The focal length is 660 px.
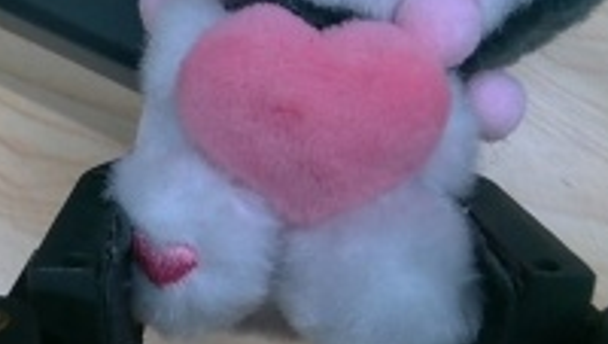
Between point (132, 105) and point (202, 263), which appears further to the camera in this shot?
point (132, 105)

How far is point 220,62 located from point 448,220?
0.03 m

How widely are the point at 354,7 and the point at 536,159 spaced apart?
137 millimetres

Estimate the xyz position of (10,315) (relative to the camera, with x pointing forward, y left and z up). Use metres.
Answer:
(0.069, 0.032, -0.016)

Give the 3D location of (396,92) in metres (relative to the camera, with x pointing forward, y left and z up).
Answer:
(0.072, -0.010, 0.008)

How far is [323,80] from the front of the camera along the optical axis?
0.07 meters

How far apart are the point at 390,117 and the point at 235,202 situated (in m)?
0.02

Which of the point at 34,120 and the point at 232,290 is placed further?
the point at 34,120

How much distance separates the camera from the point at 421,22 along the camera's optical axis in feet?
0.25

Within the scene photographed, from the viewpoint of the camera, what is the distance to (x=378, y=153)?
7.3cm

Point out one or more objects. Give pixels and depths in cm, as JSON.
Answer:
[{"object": "small white plush toy", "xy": [314, 114], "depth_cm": 7.1}]

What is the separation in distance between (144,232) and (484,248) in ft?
0.14

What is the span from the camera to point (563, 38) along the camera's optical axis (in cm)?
20.4

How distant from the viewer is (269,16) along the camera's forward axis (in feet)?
0.24

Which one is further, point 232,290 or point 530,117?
point 530,117

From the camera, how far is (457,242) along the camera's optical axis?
0.08 m

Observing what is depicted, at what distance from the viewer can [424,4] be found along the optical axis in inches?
2.95

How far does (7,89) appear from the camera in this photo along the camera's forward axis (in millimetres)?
174
